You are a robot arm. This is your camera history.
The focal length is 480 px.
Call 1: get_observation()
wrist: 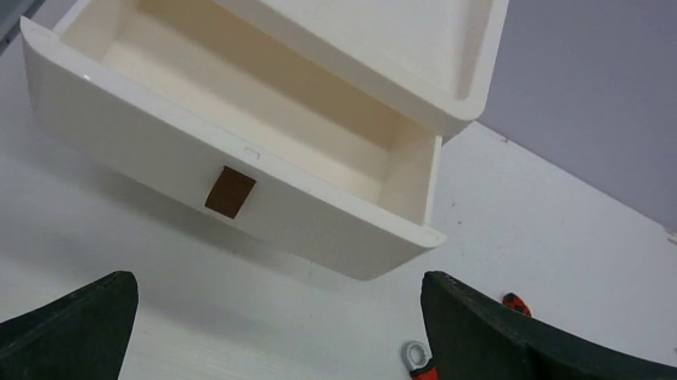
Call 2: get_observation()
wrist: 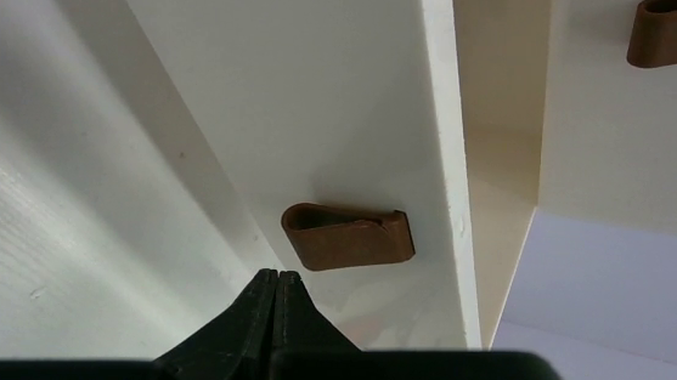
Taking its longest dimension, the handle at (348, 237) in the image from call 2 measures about 35 millimeters.
